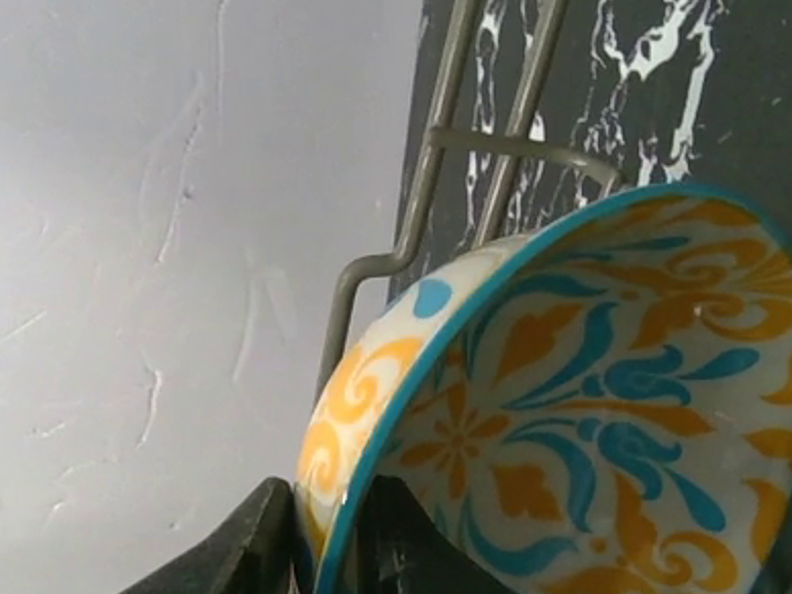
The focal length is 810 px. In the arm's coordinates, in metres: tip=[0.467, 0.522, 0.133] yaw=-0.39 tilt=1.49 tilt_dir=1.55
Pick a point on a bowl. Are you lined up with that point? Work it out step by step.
Bowl: pixel (595, 413)
Going straight down, the gripper lands at: (732, 507)
Offset right in the picture ≈ -0.003 m
Offset up in the picture ≈ 0.019 m
Picture right, in the arm's axes = (cos(yaw), sin(yaw)) = (cos(-0.39), sin(-0.39)) = (0.925, -0.380)
Picture up, in the arm's axes = (-sin(yaw), cos(yaw)) = (0.380, 0.925)
Move = offset right × picture right + offset up × picture up = -0.003 × (0.925, -0.380) + 0.019 × (0.380, 0.925) = (0.004, 0.019) m
Goal = tip + move = (0.467, 0.522) + (0.004, 0.019) = (0.471, 0.541) m
Length of the move = √(0.004² + 0.019²) = 0.019 m
Lined up (within 0.02 m)? 0.019 < 0.02, so yes
